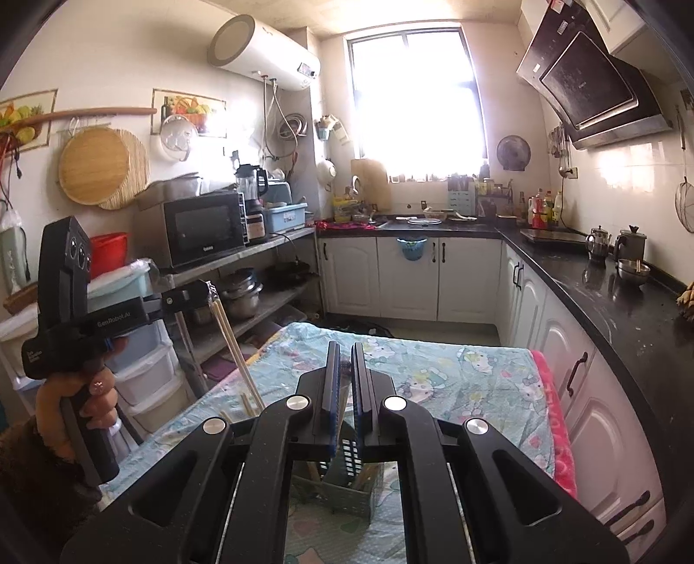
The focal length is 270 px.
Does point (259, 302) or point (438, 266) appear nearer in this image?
point (259, 302)

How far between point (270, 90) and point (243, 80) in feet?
0.730

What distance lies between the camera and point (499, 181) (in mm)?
1712

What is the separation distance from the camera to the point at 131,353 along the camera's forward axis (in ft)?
2.319

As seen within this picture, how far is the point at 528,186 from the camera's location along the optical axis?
160.5 centimetres

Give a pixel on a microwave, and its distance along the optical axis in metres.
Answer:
[194,230], 0.931 metres

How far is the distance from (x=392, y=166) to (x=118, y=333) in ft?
7.586

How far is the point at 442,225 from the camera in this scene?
64.62 inches

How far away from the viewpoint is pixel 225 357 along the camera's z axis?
1.140 metres

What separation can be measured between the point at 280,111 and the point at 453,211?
155.6cm

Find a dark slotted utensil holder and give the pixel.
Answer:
[347, 486]

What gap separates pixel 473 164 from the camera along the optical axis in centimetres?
184.2

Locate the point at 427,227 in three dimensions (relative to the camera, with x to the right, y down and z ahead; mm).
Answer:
(524, -359, 1600)

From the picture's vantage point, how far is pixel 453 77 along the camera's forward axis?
1.635m

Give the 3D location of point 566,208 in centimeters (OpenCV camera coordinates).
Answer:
(146.4, -50.8, 124.5)

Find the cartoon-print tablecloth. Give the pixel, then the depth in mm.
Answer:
(456, 382), 530 mm

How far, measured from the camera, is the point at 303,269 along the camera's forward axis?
1.789 meters

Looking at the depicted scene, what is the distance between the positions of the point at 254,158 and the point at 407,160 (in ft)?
4.094

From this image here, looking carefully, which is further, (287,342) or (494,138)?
(494,138)

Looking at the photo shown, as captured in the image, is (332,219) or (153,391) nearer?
(153,391)
